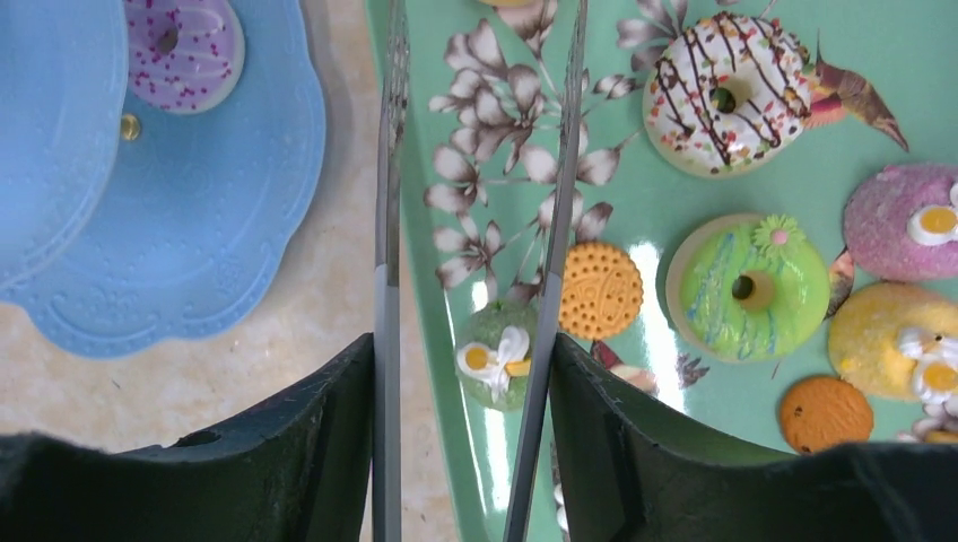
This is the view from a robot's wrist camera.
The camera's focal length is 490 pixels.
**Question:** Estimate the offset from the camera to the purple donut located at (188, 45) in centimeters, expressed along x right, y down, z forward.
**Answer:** [-14.3, -11.3, 23.8]

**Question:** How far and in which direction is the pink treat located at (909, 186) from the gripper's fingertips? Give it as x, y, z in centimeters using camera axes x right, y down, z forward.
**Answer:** [19.0, -5.8, 5.9]

